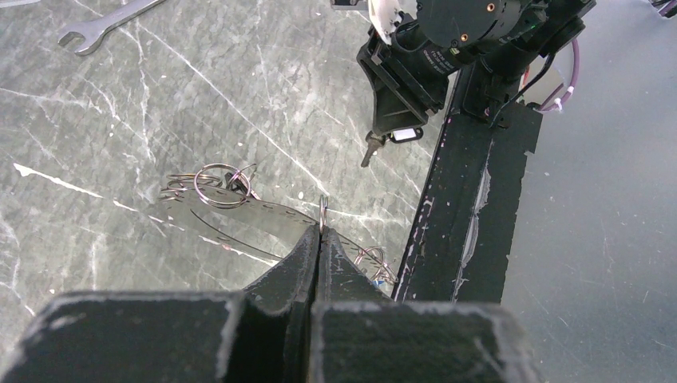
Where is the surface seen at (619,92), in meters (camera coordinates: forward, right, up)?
(0.507, 0.420, 0.150)

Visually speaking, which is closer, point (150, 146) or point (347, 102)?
point (150, 146)

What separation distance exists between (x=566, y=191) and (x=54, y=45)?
2.178ft

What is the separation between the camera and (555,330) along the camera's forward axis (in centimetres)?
38.6

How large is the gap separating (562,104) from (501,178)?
16.1cm

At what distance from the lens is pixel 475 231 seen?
0.407m

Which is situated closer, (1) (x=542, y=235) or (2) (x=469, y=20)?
(2) (x=469, y=20)

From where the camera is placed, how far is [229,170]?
39.5 cm

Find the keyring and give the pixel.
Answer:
(322, 209)

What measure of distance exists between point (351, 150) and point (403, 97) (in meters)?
0.104

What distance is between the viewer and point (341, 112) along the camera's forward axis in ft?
1.433

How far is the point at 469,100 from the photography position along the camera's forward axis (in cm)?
45.5

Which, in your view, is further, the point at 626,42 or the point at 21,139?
the point at 626,42

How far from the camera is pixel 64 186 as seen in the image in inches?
14.40

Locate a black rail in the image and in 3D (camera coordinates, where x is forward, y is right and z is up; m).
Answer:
(471, 200), at (0.421, 0.164, -0.008)

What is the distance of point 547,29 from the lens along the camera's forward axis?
0.359 metres

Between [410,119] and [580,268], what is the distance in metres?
0.278

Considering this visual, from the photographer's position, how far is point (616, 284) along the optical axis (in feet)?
1.355

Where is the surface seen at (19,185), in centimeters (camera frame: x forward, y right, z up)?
(36.0, -33.6, 0.9)
